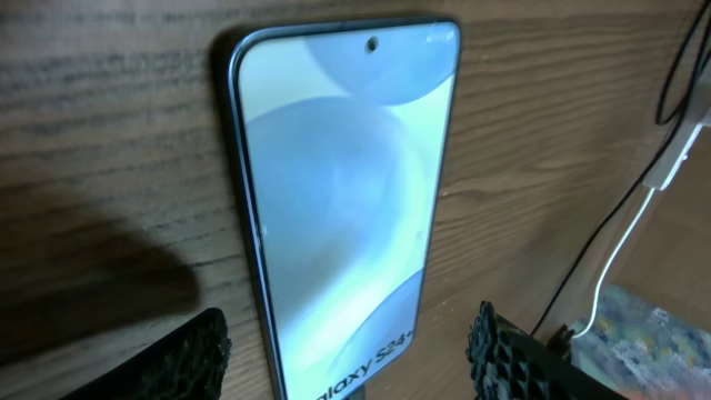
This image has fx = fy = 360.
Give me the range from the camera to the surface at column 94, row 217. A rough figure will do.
3 in
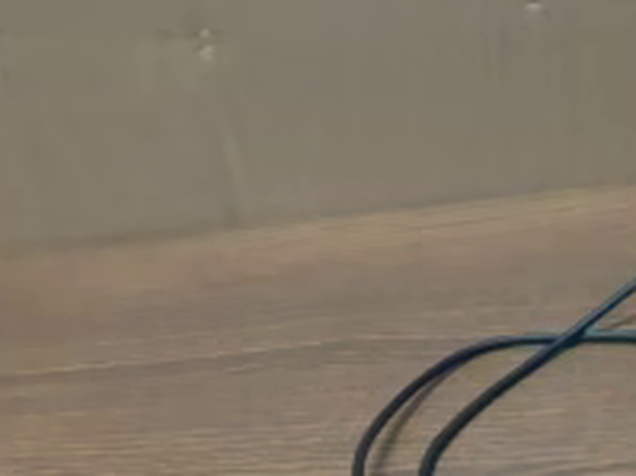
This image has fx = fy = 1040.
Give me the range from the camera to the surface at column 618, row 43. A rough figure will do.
23 in
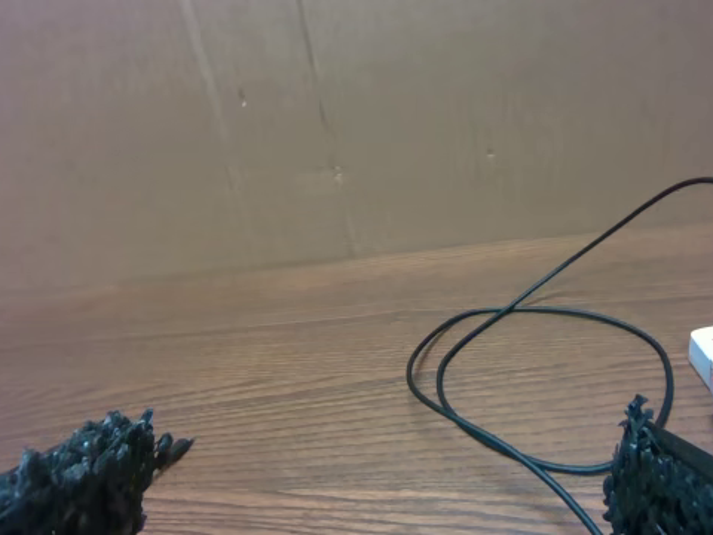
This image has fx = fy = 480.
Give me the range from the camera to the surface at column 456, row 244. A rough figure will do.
25 in
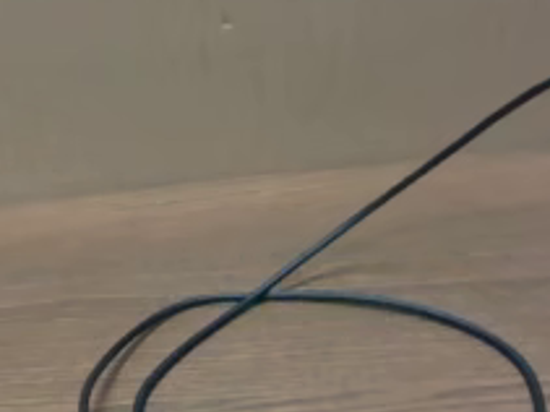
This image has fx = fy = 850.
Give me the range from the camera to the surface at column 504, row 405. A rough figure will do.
16 in
